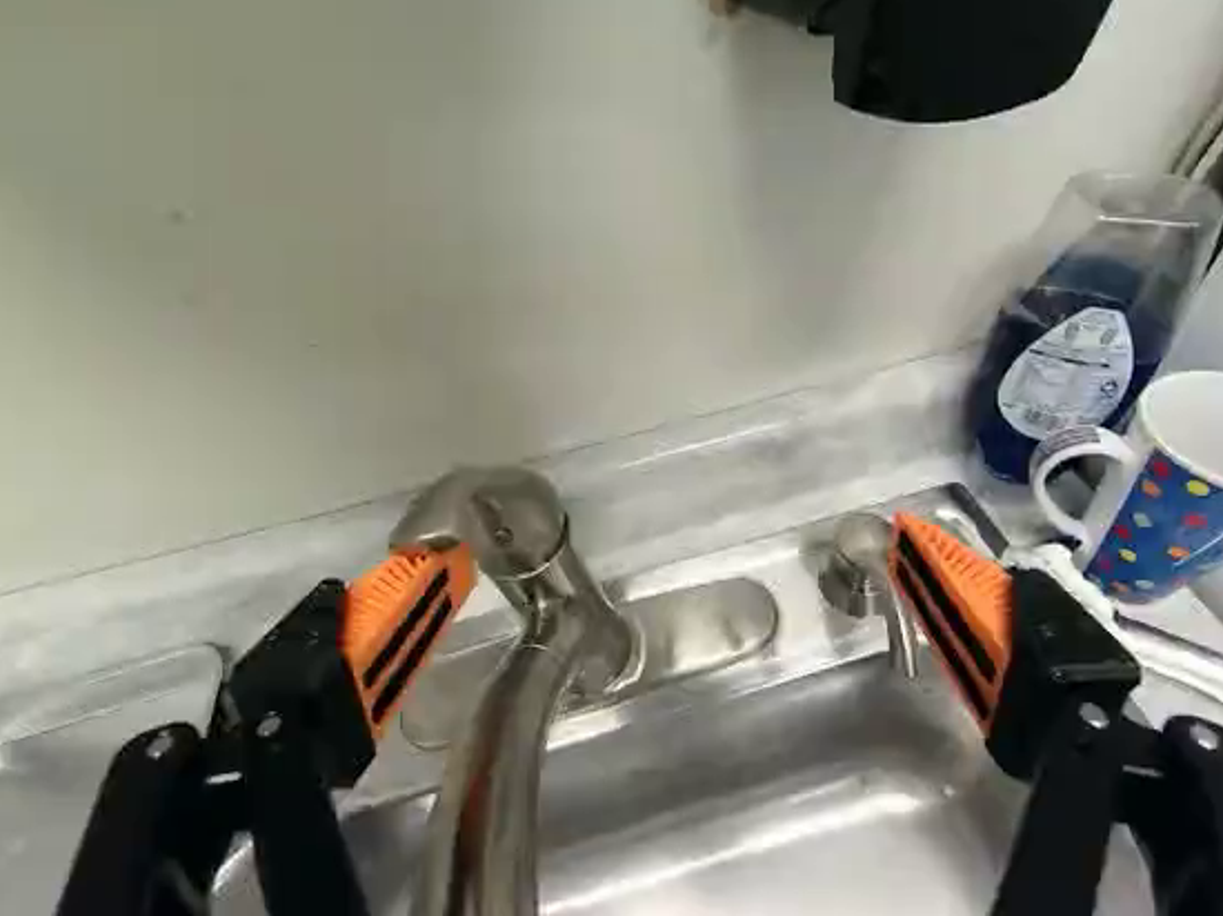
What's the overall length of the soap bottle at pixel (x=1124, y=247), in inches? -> 8.2 in.
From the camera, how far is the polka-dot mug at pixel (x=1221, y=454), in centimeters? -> 27.1 cm.
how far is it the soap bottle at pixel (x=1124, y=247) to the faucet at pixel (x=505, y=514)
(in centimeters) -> 33.0 cm.
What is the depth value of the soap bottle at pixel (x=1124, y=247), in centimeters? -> 26.6 cm.
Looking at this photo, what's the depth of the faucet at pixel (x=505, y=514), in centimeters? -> 23.5 cm.
